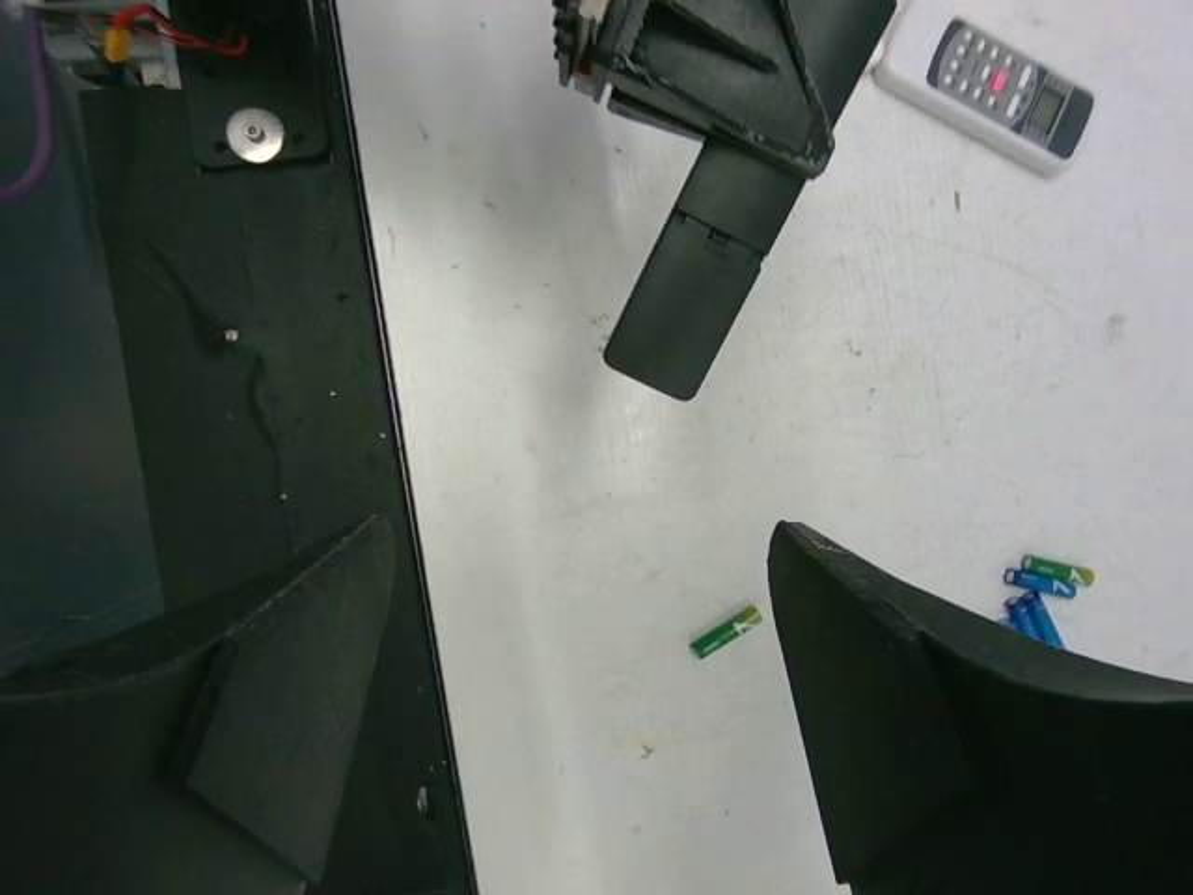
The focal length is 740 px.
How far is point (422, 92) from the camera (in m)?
0.403
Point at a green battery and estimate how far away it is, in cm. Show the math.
Location: (748, 619)
Edge pixels: (693, 653), (760, 612)
Size in pixels = sqrt((760 - 693)**2 + (653 - 612)**2) = 79 px
Physical size ~ 4.5 cm
Distance = focal length * physical size / size in pixels = 740 * 4.5 / 79 = 42.2 cm
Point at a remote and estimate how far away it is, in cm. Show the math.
Location: (942, 64)
Edge pixels: (963, 129), (1009, 44)
Size in pixels = sqrt((1009 - 963)**2 + (129 - 44)**2) = 97 px
Physical size ~ 5.5 cm
Distance = focal length * physical size / size in pixels = 740 * 5.5 / 97 = 42.0 cm
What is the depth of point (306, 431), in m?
0.397
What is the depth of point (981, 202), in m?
0.443
